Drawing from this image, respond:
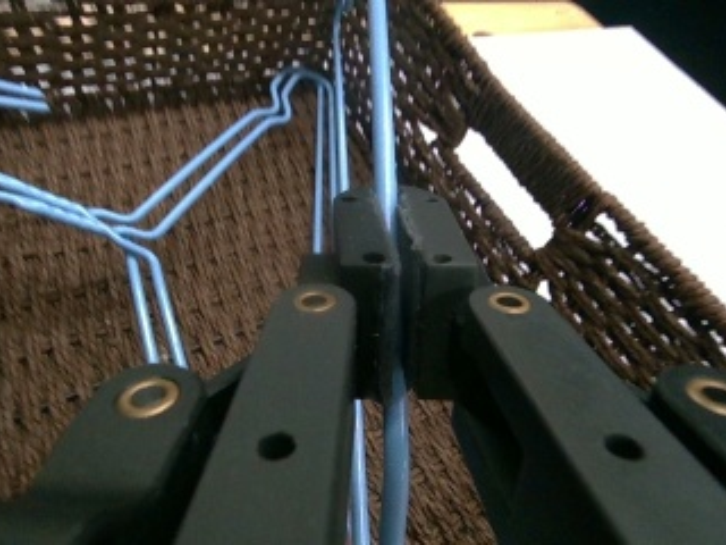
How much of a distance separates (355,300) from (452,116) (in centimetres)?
22.7

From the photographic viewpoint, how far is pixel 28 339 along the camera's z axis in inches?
8.43

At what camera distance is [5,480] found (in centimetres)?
18.4

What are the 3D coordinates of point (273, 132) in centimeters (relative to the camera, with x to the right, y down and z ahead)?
(-6.2, -9.6, 33.8)

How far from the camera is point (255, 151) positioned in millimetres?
325

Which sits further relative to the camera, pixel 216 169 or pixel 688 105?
pixel 688 105

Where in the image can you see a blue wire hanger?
(386, 171)

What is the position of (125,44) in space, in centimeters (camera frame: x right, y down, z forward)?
(-14.3, -13.7, 29.1)

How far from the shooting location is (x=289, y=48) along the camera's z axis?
1.160 feet

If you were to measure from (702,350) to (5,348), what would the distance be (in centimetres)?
29.4

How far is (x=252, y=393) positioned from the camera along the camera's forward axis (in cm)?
6.0

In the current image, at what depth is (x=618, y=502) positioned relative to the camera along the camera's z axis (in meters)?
0.05

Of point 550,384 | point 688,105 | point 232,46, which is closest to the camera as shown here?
point 550,384

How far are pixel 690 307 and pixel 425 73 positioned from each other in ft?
0.61

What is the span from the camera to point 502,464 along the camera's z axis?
2.87 inches

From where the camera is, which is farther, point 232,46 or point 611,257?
point 232,46

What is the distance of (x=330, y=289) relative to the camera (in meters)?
0.08

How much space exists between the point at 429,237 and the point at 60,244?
0.22m
